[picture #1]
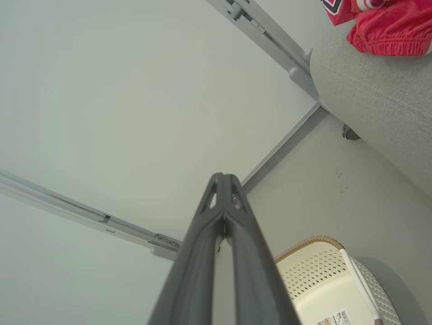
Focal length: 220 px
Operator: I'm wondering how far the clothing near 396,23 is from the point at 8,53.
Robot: 969 millimetres
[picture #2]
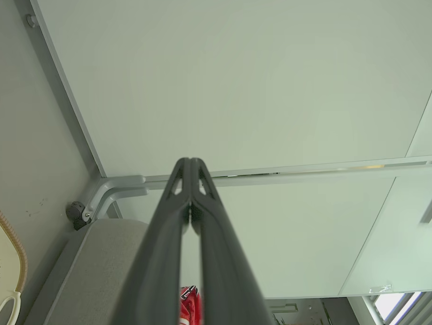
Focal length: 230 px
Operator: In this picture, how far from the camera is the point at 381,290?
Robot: 1509 millimetres
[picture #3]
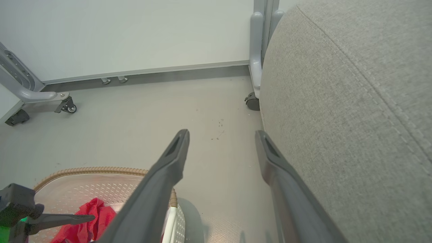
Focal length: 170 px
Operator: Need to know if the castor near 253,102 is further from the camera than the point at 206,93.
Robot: no
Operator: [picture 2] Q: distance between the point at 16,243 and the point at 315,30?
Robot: 843 millimetres
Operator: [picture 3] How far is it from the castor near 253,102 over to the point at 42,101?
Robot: 811 millimetres
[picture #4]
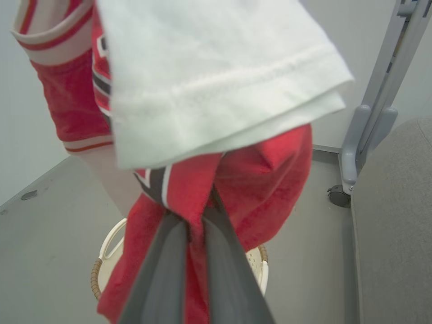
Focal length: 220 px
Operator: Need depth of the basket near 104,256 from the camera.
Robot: 402 millimetres
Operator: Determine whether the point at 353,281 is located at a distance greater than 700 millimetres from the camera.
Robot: no
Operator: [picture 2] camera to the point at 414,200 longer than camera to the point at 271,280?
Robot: no
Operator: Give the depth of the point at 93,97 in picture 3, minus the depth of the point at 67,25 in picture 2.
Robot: 154 millimetres
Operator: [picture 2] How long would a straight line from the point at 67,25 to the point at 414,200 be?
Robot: 1448 millimetres
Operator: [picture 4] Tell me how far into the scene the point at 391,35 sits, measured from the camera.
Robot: 578 millimetres
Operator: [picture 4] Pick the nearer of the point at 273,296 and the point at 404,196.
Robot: the point at 404,196
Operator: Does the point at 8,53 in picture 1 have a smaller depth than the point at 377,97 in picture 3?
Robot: no
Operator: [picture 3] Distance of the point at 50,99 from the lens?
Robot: 623 millimetres
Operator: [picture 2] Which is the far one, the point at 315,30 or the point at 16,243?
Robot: the point at 315,30
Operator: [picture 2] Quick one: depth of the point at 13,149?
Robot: 525 millimetres
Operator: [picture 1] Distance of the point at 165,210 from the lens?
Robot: 1033 millimetres
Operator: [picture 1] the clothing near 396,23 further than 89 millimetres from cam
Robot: yes
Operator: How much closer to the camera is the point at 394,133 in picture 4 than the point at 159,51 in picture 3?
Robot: 135 millimetres
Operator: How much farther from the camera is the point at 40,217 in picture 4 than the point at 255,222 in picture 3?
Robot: 311 millimetres
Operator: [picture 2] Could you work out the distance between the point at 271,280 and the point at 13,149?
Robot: 1404 millimetres
